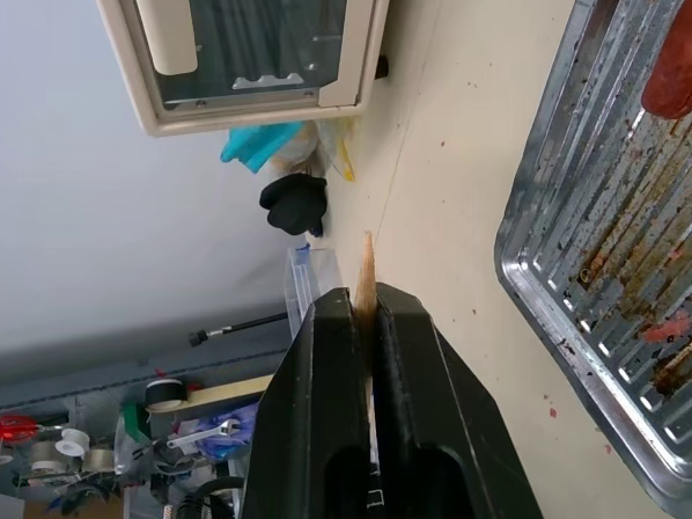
Query: please estimate depth for the surface at (572, 381)
Result: The depth is 199 mm.
Query: Which of the two, the surface at (442, 406) or the surface at (678, 95), is further from the camera?
Result: The surface at (678, 95) is deeper.
Query: Looking at this photo, what's the depth of the surface at (354, 396)?
Result: Roughly 63 mm.
Query: does the surface at (352, 145) sit further than 220 mm away from the lens
Reply YES or NO.
Result: YES
Query: which one is more distant the surface at (191, 71) or the surface at (652, 103)
Result: The surface at (191, 71) is deeper.
Query: How long would a straight line from the surface at (572, 381) to the surface at (442, 406) be?
Result: Somewhere around 164 mm.
